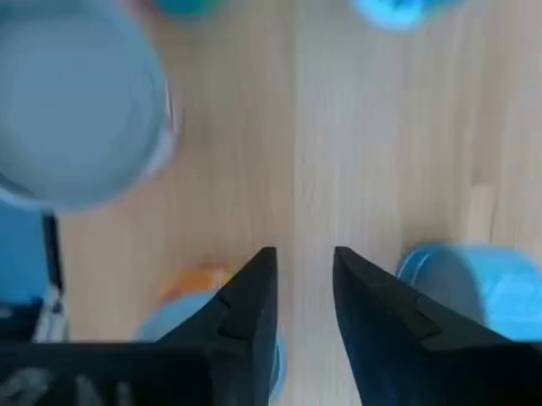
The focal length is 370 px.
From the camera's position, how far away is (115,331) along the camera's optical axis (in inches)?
6.80

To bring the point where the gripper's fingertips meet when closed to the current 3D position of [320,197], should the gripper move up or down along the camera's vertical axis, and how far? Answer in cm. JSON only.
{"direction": "up", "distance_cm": 2.1}

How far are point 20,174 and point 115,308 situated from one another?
0.289 ft

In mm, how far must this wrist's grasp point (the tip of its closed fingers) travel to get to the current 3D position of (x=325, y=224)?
69

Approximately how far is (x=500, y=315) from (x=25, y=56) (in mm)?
171

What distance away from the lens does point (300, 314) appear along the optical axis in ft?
0.600

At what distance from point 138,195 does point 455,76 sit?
15.7 centimetres

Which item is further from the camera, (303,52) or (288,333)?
(288,333)

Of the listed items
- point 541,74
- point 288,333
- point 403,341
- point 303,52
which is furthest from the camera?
point 541,74

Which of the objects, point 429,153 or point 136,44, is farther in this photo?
point 429,153

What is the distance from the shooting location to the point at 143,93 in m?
0.106

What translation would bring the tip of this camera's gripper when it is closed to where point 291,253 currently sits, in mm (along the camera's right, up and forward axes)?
(0, -6, 68)

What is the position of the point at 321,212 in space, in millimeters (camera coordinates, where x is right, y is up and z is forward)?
(24, -4, 175)

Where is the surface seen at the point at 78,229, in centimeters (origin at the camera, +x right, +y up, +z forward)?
(-8.5, -1.2, 16.2)

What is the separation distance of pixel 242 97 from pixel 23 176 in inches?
3.57

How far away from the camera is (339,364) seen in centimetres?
19.1

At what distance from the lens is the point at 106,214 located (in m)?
0.163

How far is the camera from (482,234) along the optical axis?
1.159 feet

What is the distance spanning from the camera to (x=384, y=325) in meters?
0.070

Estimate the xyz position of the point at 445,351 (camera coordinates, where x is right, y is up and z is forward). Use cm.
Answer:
(2.6, -2.2, 5.3)

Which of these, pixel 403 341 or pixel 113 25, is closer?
pixel 403 341

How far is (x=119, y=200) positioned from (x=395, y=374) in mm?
136

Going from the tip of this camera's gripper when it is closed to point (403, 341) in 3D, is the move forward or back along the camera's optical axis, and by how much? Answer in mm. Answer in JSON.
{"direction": "back", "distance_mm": 46}

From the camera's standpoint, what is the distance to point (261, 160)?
0.549 feet

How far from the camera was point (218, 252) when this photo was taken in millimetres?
172

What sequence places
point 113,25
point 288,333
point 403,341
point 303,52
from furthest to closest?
1. point 288,333
2. point 303,52
3. point 113,25
4. point 403,341

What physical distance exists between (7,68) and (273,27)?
0.102 meters
